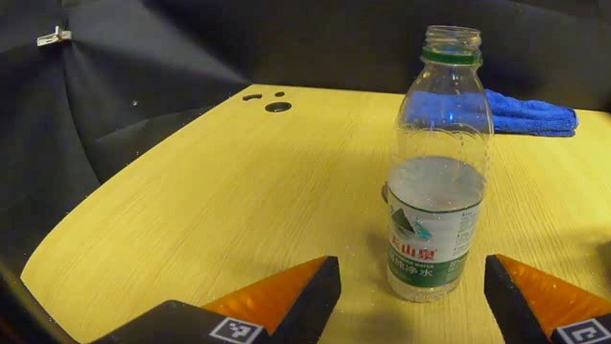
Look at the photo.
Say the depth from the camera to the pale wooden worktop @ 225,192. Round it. It's 39 centimetres away.
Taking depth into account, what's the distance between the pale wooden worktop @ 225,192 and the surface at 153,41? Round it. About 50 centimetres, straight-line.
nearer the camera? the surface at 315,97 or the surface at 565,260 Looks like the surface at 565,260.
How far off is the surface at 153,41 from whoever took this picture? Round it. About 61 centimetres from the camera.
